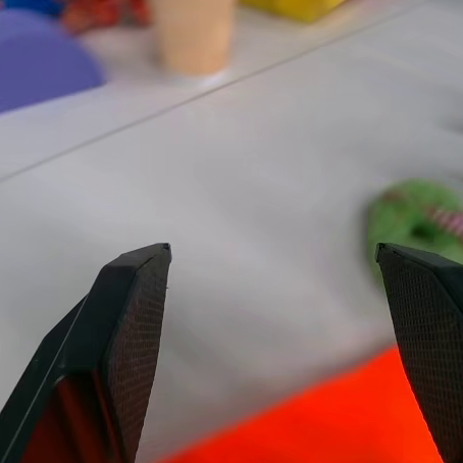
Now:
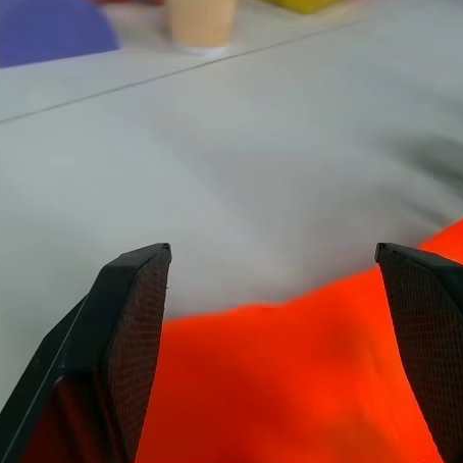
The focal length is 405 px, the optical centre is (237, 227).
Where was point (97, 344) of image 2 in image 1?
on the gripper
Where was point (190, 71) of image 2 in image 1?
[187, 105]
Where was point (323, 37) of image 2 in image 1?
[329, 49]
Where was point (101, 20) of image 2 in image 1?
[85, 55]
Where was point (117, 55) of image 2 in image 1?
[106, 92]
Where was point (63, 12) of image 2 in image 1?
[44, 51]
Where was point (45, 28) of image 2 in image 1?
[25, 69]
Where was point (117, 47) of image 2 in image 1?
[105, 82]
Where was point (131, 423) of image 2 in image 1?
on the gripper
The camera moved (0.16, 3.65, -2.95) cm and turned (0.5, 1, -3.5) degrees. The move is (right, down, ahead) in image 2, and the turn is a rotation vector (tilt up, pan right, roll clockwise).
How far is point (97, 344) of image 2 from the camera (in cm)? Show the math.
Same point in image 1: it moves with the camera, so can't triangulate
Estimated depth ~ 6.2 cm
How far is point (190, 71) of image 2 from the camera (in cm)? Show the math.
Same point in image 1: (187, 105)
Lens distortion: small
With the camera's turn undone = (187, 105) rotated by (-0.5, -1, 3.5) degrees = (187, 106)
Parallax in y = 106 - 71 = 35 px
Pixels from centre = 106 - 227 = -121 px
Depth = (focal length * move down - pixels from centre * move ahead) / parallax = (405 * 3.65 - (-121) * (-2.95)) / 35 = (1478.25 - 356.95) / 35 = 1121.3 / 35 = 32.0 cm
